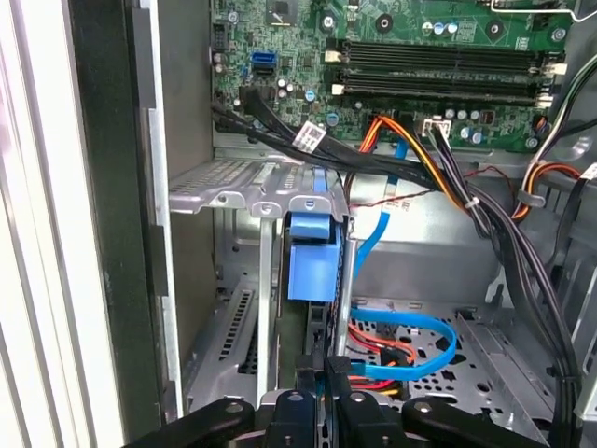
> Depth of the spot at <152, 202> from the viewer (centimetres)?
14.4 cm.
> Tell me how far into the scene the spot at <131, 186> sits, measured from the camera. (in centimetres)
13.7 cm.
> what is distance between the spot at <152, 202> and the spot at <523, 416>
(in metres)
0.241 m.
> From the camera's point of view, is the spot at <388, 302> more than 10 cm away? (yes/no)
Yes.
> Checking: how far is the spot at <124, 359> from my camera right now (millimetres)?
162 mm.
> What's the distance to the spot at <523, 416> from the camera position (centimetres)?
22.0 cm.
